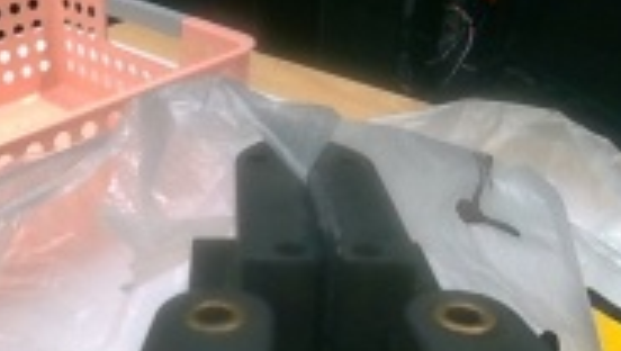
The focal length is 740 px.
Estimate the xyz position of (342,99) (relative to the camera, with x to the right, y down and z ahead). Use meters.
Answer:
(0.023, -0.059, 0.580)

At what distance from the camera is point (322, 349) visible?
83 mm

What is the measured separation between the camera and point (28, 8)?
1.682 ft

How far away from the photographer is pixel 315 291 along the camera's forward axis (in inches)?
3.23

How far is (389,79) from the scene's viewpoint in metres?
1.89

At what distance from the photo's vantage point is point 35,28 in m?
0.52

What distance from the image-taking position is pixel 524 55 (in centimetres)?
199.5

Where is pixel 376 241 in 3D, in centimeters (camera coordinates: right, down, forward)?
(0.7, 0.7, 8.4)

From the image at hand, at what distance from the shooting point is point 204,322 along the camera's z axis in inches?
2.90

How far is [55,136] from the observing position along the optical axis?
0.33 metres

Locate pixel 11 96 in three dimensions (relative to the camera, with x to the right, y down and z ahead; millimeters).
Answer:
(-219, -58, 519)

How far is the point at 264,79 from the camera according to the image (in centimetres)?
61.0
